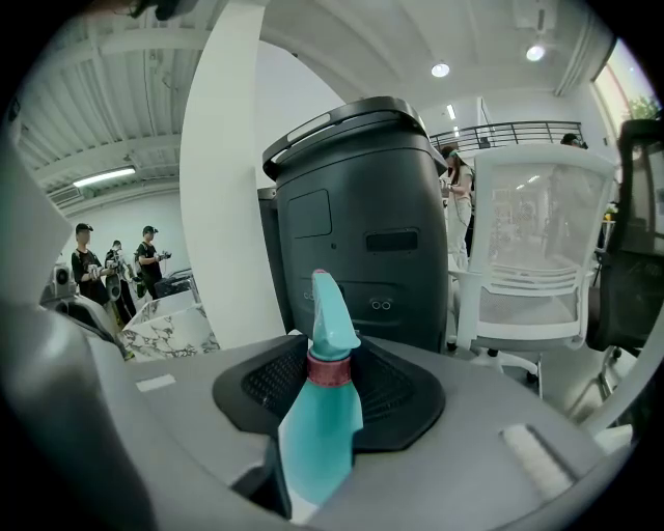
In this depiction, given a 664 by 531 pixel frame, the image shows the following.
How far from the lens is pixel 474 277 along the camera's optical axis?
13.98 inches

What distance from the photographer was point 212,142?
1.120ft

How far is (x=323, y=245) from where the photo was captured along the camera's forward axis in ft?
1.41

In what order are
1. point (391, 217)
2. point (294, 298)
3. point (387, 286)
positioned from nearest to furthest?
point (391, 217) < point (387, 286) < point (294, 298)

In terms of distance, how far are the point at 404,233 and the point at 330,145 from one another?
0.29m

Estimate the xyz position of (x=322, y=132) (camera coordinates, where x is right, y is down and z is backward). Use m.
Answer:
(-0.030, -0.349, -0.358)

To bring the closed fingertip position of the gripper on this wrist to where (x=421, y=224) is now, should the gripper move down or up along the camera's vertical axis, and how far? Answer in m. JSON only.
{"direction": "up", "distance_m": 0.131}

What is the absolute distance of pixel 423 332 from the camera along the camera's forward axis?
0.36 meters

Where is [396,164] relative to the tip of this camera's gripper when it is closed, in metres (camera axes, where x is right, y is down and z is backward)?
(0.150, -0.268, -0.200)

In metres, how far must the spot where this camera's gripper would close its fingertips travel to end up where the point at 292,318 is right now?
0.56

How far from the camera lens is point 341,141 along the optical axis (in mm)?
342

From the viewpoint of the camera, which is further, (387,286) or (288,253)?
(288,253)

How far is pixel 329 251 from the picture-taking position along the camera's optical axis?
1.383 ft

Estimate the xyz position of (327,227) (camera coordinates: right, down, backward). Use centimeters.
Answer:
(-1.6, -8.5, -41.0)

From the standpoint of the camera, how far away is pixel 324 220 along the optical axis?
410 millimetres

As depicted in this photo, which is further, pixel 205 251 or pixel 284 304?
pixel 284 304

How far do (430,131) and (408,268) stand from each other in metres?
6.18

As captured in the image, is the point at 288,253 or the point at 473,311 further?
the point at 288,253

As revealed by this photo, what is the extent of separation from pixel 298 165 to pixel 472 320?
2.232ft

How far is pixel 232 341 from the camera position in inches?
17.06

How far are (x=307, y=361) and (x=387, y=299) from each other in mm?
322

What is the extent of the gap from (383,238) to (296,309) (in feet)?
1.34

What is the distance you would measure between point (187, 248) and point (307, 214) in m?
0.36

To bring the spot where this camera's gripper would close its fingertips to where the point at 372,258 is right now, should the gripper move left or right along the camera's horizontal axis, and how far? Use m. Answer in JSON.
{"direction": "right", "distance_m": 0.102}

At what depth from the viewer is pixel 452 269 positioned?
43.0cm

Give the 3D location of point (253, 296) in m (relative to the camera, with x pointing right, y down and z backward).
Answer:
(-0.267, 0.122, -0.484)

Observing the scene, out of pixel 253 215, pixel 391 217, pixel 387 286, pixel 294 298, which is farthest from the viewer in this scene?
pixel 294 298
